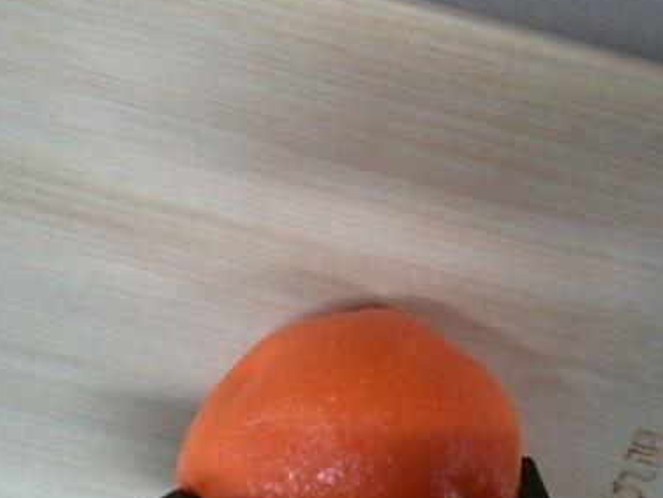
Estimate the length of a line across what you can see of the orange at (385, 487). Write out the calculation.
Actual span ≈ 6.7 cm
Edges: (182, 487), (517, 487)
Apparent span = 517 − 182 = 335 px
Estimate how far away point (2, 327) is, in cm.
17.4
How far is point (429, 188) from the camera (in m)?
0.155
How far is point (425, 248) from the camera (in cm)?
16.0
